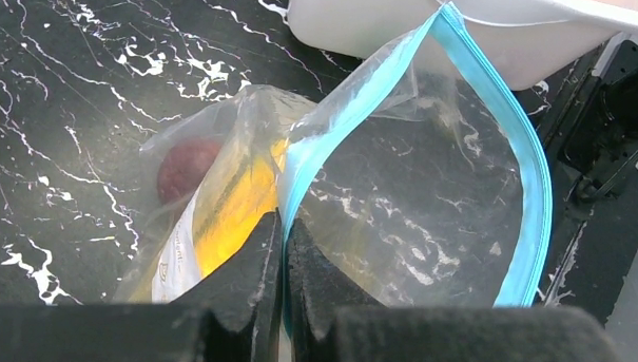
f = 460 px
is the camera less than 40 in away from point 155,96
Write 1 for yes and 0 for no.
1
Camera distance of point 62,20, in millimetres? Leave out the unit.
385
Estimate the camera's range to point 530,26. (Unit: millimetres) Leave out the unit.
355
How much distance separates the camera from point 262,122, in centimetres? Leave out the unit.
37.7
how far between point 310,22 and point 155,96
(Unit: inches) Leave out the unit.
5.8
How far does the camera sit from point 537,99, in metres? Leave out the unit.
0.483
